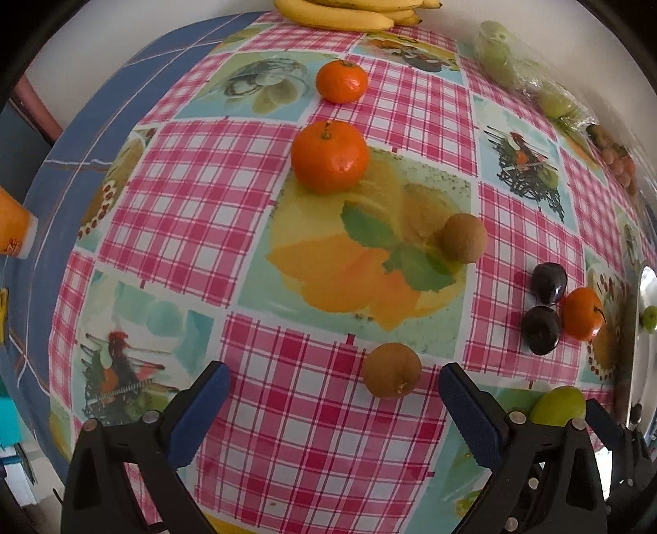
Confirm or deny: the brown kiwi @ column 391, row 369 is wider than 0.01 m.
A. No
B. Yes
B.
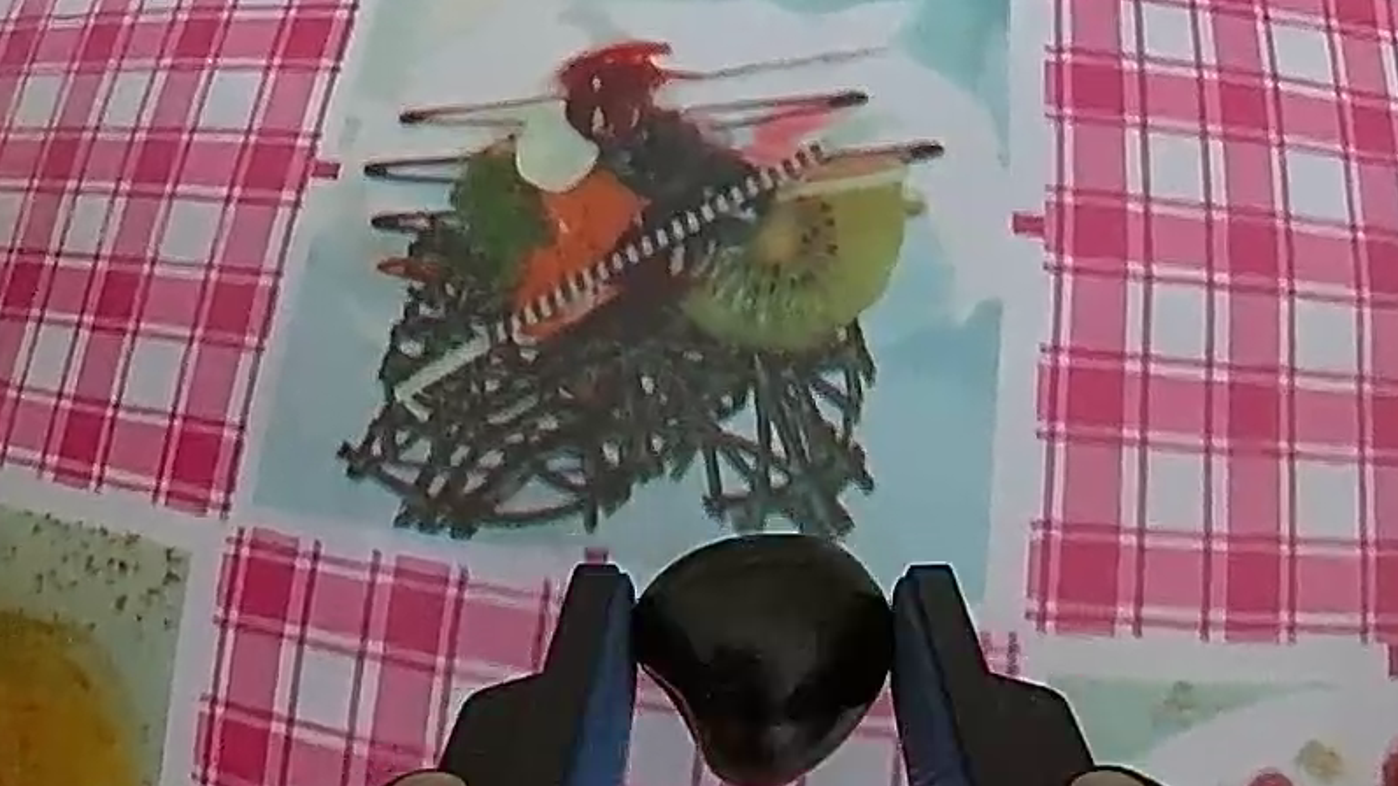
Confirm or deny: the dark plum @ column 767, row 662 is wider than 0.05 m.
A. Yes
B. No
B.
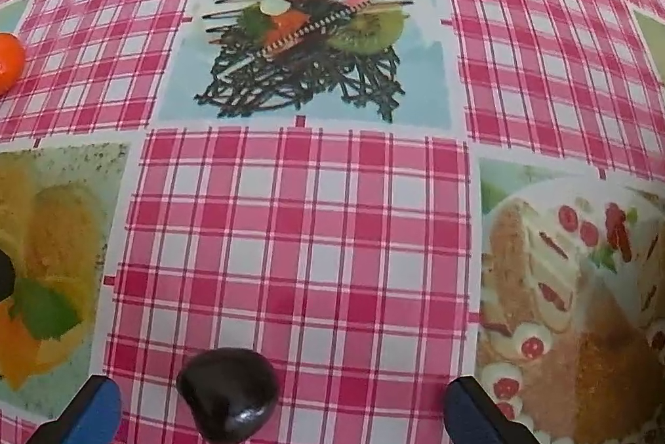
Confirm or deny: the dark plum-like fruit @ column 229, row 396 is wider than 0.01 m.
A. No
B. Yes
B.
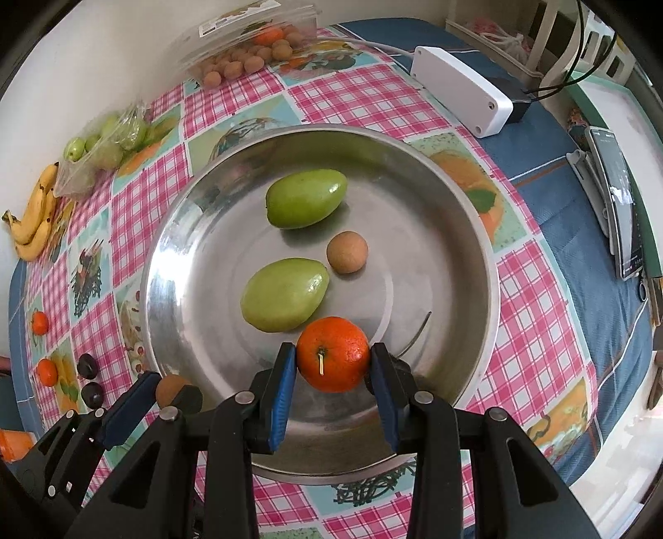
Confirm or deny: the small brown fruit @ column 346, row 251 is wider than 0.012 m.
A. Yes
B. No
A.
